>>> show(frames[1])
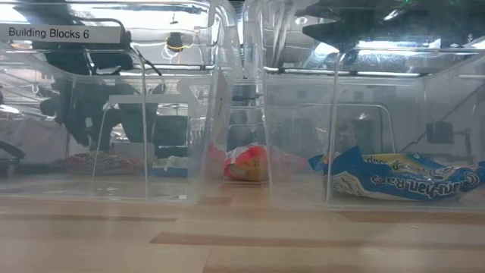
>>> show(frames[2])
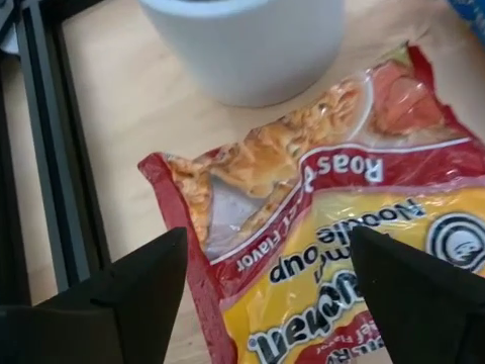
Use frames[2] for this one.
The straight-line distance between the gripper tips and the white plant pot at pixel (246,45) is 7.8 centimetres.
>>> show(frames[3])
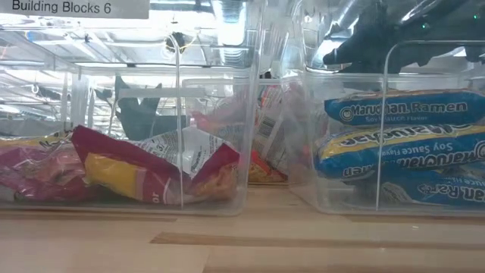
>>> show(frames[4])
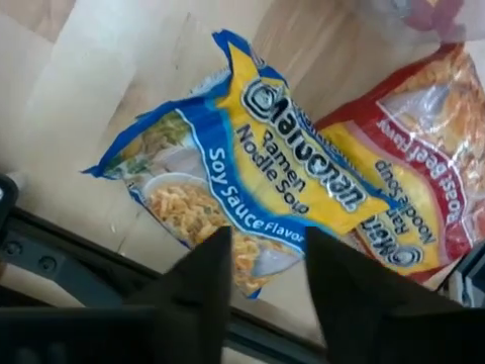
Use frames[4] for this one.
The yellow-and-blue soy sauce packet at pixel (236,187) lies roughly 4.3 centimetres from the fingertips.
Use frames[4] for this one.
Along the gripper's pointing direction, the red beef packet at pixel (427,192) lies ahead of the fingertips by 5.7 centimetres.
